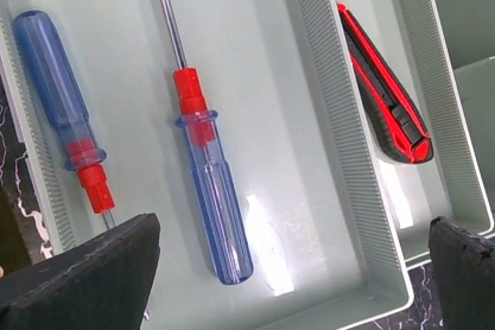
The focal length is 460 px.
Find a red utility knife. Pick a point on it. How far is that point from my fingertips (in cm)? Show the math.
Where the fingertips would meet: at (291, 225), depth ≈ 14.9 cm
Red utility knife: at (394, 116), depth ≈ 36.1 cm
Ahead = object depth − fingertip depth = 36.1 − 14.9 = 21.2 cm
Right of the fingertips ≈ 7.8 cm
Down from the fingertips ≈ -5.7 cm
Straight-line distance = √(ahead² + right² + down²) = √(21.2² + 7.8² + (-5.7)²) = 23.3 cm
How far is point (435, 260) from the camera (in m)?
0.14
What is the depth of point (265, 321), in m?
0.27
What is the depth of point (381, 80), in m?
0.36
